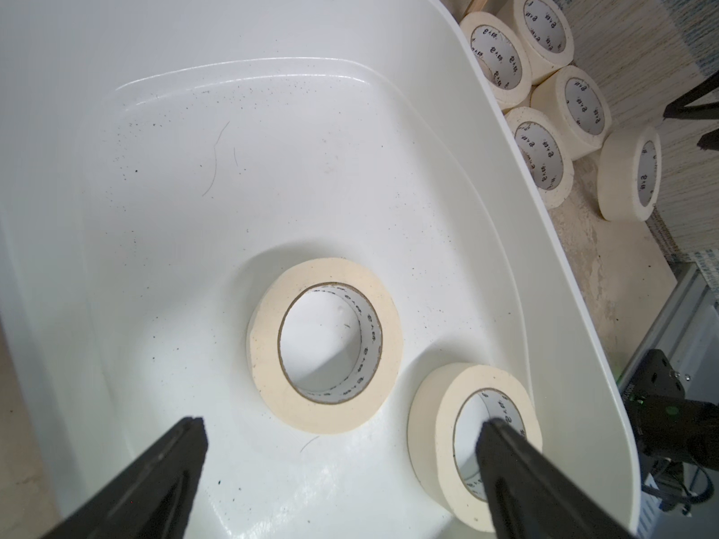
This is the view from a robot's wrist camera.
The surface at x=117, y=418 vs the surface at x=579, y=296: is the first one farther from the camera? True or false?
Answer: false
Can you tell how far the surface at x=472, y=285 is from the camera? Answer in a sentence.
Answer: Its depth is about 31.8 centimeters.
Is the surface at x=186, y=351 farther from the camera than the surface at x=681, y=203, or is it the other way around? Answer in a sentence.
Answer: The farther one is the surface at x=681, y=203.
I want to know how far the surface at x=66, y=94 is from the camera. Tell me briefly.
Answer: 17.3 centimeters.
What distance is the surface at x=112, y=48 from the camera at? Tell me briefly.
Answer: Close to 17.0 centimeters.
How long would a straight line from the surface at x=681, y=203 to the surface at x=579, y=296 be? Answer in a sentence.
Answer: They're about 47.6 centimeters apart.
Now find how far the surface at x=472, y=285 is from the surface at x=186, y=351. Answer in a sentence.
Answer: It comes to 26.3 centimeters.
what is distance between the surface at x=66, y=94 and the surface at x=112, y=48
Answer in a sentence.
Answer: It comes to 3.9 centimeters.
